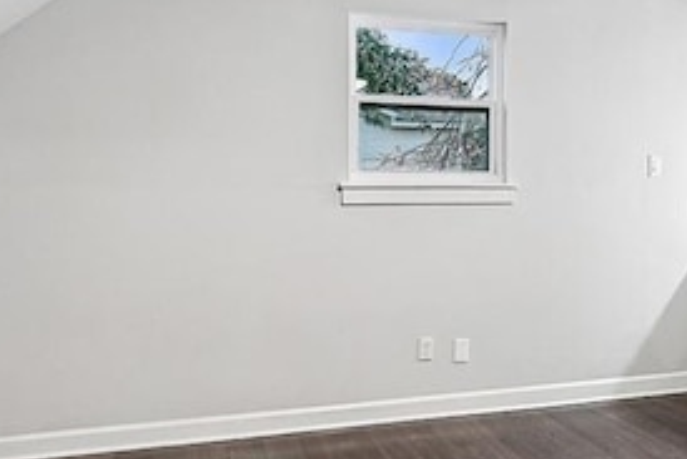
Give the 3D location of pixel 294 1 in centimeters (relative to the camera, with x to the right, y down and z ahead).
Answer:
(-23, -116, 395)

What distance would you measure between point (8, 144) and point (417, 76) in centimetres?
201

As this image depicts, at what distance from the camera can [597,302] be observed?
4386mm

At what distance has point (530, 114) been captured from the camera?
4239 millimetres

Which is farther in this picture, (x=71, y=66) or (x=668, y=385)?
(x=668, y=385)

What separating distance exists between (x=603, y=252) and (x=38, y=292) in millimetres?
2958

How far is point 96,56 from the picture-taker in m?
3.80

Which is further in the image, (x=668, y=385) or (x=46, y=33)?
(x=668, y=385)

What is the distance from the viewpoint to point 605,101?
433 cm

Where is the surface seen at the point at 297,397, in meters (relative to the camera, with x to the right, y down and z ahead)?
(-0.21, 0.85, 4.07)

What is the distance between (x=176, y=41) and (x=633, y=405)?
3134mm

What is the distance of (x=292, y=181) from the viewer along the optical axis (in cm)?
400

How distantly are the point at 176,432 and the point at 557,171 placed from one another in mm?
2425

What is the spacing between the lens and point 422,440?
3.85 metres

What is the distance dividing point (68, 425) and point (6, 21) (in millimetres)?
1855

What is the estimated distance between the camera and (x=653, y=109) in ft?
14.4

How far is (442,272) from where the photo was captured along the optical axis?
4.18 metres

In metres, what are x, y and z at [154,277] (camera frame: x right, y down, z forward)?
(-0.88, 0.22, 3.90)

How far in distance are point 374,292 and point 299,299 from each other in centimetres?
39

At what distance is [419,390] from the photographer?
419 centimetres
